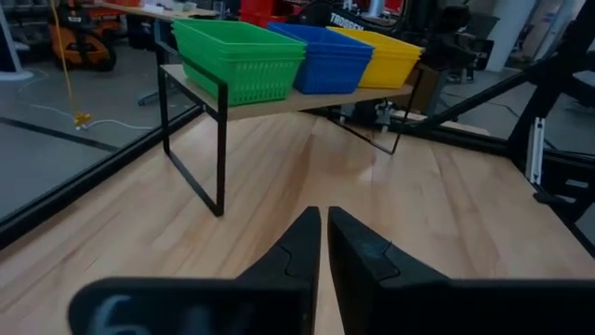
Question: lateral offset of the blue basket near (331, 70) from the gripper fingers? Roughly is fine.
Answer: right: 3 centimeters

Question: Along the gripper frame's vertical axis, how far is the yellow basket near (395, 57) from where the gripper points? Roughly is fine.
Answer: up: 6 centimeters

Question: Is the green basket near (251, 56) less than 50 centimeters from the gripper's fingertips? Answer yes or no.
Answer: yes

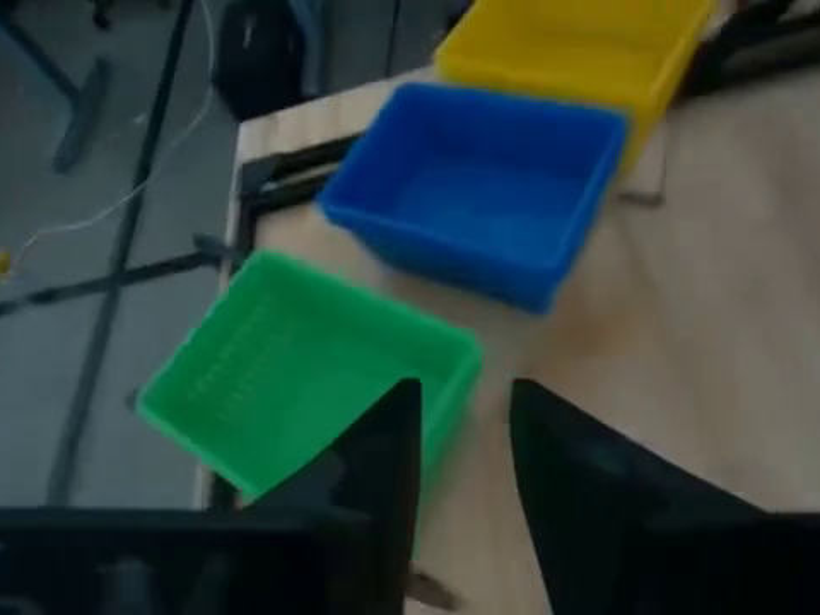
Question: lateral offset of the yellow basket near (597, 52) from the gripper fingers? Roughly is fine.
Answer: right: 13 centimeters

Question: Along the gripper frame's vertical axis, how far is the yellow basket near (597, 52) from where the gripper points? Roughly is fine.
Answer: up: 10 centimeters

Question: Is the blue basket near (463, 190) less than 48 centimeters from the gripper's fingertips? Answer yes or no.
Answer: yes

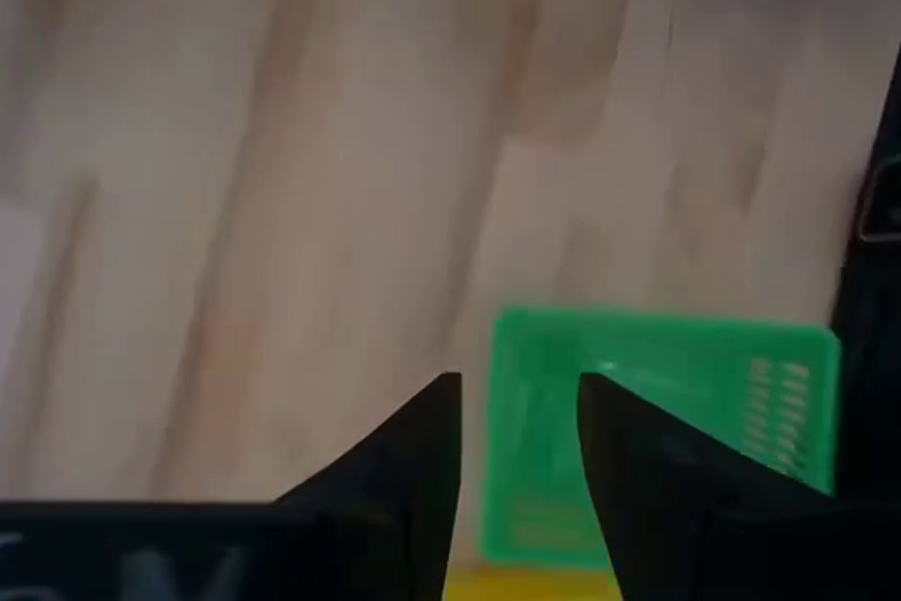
Question: lateral offset of the green basket near (738, 374) from the gripper fingers? Roughly is fine.
Answer: right: 12 centimeters

